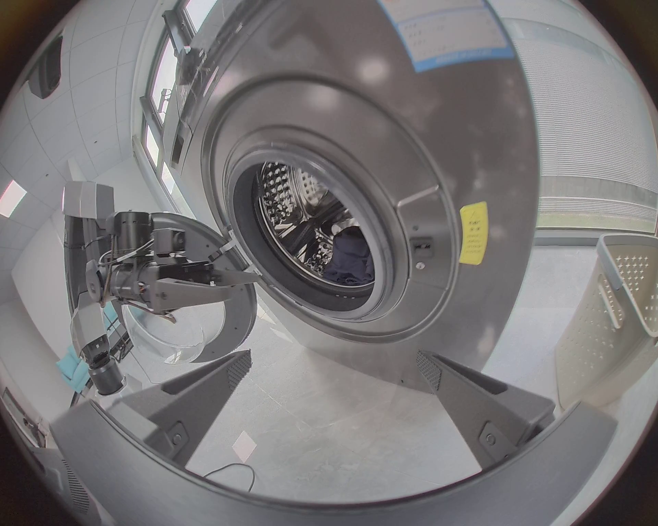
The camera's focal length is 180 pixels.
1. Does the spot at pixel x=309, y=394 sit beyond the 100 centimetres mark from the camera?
No
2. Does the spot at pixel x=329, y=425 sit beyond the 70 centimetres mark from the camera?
No
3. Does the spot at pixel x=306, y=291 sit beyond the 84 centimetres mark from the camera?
No
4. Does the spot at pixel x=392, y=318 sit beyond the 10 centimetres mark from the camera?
Yes
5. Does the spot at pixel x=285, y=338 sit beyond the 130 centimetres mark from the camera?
No
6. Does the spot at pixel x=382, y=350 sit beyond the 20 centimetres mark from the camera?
Yes
